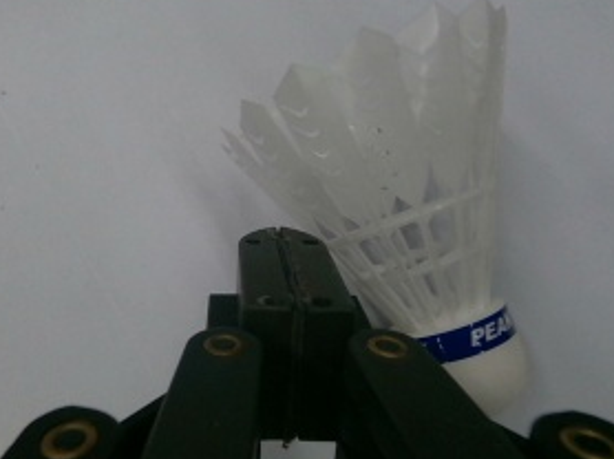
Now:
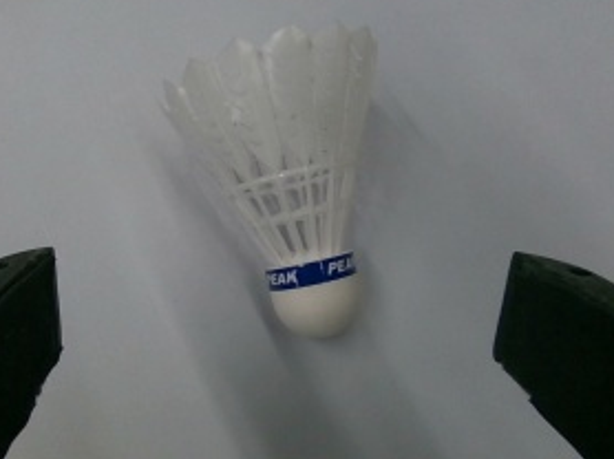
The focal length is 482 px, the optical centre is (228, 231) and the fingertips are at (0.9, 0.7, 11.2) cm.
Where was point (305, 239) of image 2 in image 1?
[456, 292]
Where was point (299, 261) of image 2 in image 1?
[445, 325]
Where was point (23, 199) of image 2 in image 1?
[65, 242]
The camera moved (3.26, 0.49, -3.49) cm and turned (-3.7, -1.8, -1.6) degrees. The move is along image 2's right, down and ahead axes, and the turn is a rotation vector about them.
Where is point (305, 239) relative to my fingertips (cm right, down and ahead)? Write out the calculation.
Same point in image 1: (456, 292)
Lens distortion: small
With the camera's turn undone = (456, 292) rotated by (3.7, 1.8, 1.6) degrees = (472, 268)
Disparity in x = 472 − 305 = 167 px
Pixels from centre = 472 − 228 = 244 px
Depth = (focal length × move right − pixels from centre × move ahead) ÷ disparity = (482 × 3.26 − 244 × (-3.49)) ÷ 167 = (1571.32 − (-851.56)) ÷ 167 = 2422.88 ÷ 167 = 14.5 cm
Right of the camera = (x − centre x) × depth ÷ focal length = (305 − 228) × 14.5 ÷ 482 = 2.3 cm
Down from the camera = (y − centre y) × depth ÷ focal length = (239 − 231) × 14.5 ÷ 482 = 0.2 cm
Offset = (right, down, depth) − fingertips = (2.3, 0.2, 14.5) − (0.9, 0.7, 11.2) = (1.4, -0.5, 3.3) cm
Would the fingertips close on that exact spot? no
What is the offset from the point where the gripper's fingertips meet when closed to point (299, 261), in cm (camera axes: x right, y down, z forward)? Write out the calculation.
Same point in image 1: (445, 325)
Lens distortion: small
With the camera's turn undone = (445, 325) rotated by (3.7, 1.8, 1.6) degrees = (459, 300)
Disparity in x = 459 − 299 = 160 px
Pixels from centre = 459 − 228 = 231 px
Depth = (focal length × move right − pixels from centre × move ahead) ÷ disparity = (482 × 3.26 − 231 × (-3.49)) ÷ 160 = (1571.32 − (-806.19)) ÷ 160 = 2377.51 ÷ 160 = 14.9 cm
Right of the camera = (x − centre x) × depth ÷ focal length = (299 − 228) × 14.9 ÷ 482 = 2.2 cm
Down from the camera = (y − centre y) × depth ÷ focal length = (261 − 231) × 14.9 ÷ 482 = 0.9 cm
Offset = (right, down, depth) − fingertips = (2.2, 0.9, 14.9) − (0.9, 0.7, 11.2) = (1.3, 0.2, 3.7) cm
Would the fingertips close on that exact spot? no
